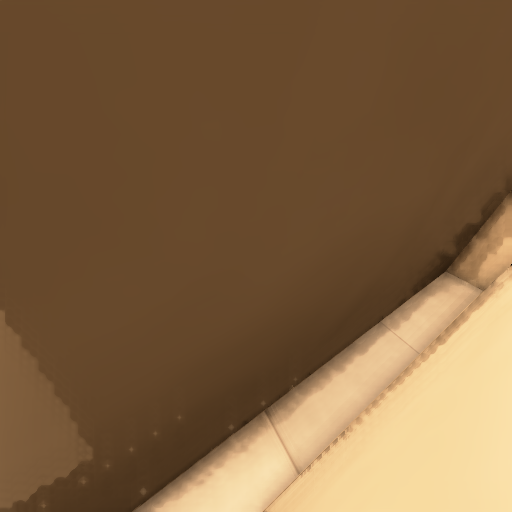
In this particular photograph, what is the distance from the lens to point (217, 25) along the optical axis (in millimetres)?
91

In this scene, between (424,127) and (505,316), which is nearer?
(505,316)

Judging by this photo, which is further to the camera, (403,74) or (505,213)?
(505,213)

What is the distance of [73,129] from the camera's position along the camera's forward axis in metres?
0.085

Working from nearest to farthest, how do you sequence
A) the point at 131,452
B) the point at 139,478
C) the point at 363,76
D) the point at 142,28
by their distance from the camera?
the point at 142,28
the point at 363,76
the point at 131,452
the point at 139,478

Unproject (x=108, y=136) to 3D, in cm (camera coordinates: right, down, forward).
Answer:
(-6.6, -5.3, 9.2)

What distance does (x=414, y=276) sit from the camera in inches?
24.93

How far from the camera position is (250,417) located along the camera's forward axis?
1.674ft

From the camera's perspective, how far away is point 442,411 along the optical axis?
69mm

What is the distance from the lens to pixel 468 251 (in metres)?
0.857

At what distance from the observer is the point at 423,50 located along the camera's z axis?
0.530 feet

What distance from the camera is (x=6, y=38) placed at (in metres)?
0.067

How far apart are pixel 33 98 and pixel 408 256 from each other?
586 mm

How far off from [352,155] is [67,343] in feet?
0.861

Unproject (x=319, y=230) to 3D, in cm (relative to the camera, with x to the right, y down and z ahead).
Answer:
(6.8, -2.7, 22.2)

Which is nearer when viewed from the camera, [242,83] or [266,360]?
[242,83]

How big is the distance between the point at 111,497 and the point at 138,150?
508 mm

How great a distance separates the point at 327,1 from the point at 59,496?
50.5 centimetres

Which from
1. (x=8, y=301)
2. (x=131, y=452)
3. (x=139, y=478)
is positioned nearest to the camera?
(x=8, y=301)

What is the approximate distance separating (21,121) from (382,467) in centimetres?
18.0

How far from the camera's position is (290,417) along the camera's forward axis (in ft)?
1.745

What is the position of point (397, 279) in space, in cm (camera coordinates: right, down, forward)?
(36.8, 6.1, 53.6)

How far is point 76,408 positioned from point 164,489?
1.486 feet
